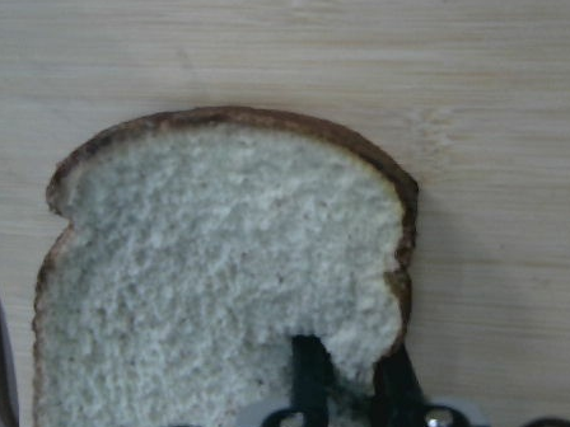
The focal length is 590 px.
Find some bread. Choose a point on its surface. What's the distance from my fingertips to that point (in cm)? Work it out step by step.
Where the fingertips would meet: at (347, 372), depth ≈ 16.0 cm
Bread: at (232, 230), depth ≈ 14.1 cm
Forward = object depth - fingertip depth = 14.1 - 16.0 = -1.9 cm
Right of the fingertips ≈ -2.9 cm
Down from the fingertips ≈ -4.1 cm
Total distance = √(forward² + right² + down²) = √((-1.9)² + (-2.9)² + (-4.1)²) = 5.4 cm
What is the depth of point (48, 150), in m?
0.159
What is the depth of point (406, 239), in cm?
13.5
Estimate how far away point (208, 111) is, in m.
0.142
